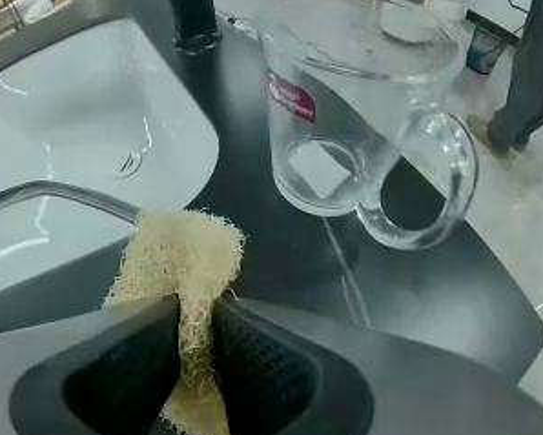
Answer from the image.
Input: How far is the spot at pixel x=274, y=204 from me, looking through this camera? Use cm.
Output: 16.8 centimetres
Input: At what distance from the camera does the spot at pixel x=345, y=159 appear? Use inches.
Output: 4.6 inches
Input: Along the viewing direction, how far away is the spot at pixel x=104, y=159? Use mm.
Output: 357 millimetres
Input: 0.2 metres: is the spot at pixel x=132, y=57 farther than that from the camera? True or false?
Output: true
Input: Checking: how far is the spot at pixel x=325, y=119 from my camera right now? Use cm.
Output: 9.6 centimetres
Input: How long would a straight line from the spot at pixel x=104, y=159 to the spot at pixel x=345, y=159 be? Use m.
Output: 0.374 metres
